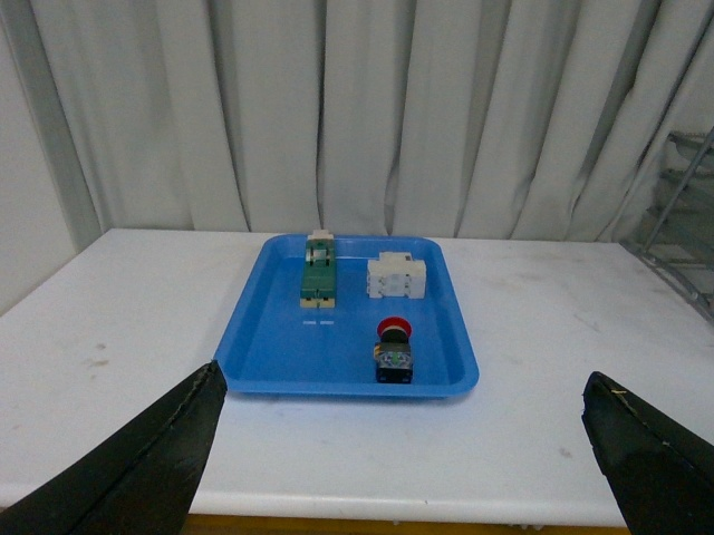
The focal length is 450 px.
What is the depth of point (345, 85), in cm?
61.3
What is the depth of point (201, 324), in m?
0.54
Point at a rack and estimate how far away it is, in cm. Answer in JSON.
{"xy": [673, 242], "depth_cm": 66.8}
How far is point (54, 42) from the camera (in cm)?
59.4
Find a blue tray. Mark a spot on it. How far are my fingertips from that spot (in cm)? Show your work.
Where the fingertips would meet: pixel (395, 367), depth ≈ 10.2 cm
Blue tray: pixel (279, 348), depth ≈ 50.4 cm
Forward = object depth - fingertip depth = 50.4 - 10.2 = 40.2 cm
Right of the fingertips ≈ -9.6 cm
Down from the fingertips ≈ 6.3 cm
Distance = sqrt(forward^2 + right^2 + down^2) = sqrt(40.2^2 + (-9.6)^2 + 6.3^2) = 41.8 cm
